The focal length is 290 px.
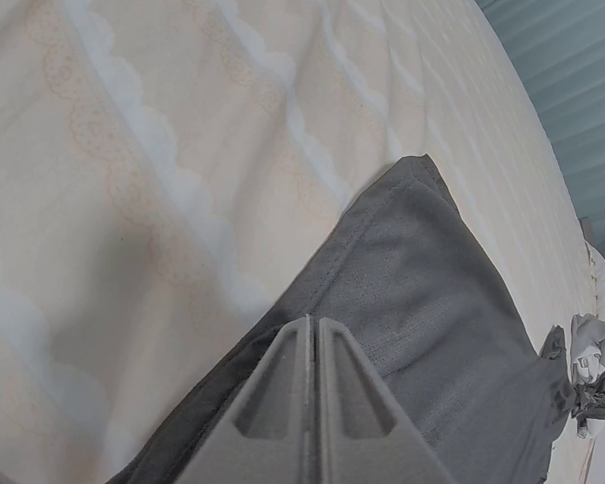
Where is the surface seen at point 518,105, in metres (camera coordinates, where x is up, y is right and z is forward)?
(0.347, 0.601, 0.622)

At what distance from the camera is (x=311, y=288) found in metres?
0.141

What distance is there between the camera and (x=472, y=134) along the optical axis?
313 mm

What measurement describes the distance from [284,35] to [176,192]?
4.76 inches

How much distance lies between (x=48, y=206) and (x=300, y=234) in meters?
0.107

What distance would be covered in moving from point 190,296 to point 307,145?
98 mm

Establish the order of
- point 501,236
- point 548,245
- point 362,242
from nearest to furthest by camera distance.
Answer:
point 362,242, point 501,236, point 548,245

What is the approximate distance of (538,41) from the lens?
2.924 feet

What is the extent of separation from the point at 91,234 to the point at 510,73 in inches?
44.82

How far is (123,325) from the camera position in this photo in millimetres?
93

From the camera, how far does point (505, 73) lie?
2.089 feet

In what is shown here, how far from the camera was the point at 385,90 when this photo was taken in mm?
205

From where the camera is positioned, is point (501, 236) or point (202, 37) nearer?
point (202, 37)

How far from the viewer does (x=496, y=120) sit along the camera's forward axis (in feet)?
1.338

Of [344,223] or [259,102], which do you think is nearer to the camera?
[259,102]

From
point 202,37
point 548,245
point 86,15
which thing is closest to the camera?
point 86,15

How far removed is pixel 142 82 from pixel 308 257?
0.111m

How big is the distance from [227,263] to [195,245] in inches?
0.60

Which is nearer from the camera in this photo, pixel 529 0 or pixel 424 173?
pixel 424 173

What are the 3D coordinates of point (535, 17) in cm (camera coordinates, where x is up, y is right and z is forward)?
(96.0, 108.2, 82.8)

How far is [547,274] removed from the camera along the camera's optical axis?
44.4 centimetres

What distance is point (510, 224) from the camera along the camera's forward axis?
0.338 metres

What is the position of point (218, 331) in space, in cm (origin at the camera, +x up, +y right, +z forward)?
(-3.7, -3.3, 11.5)
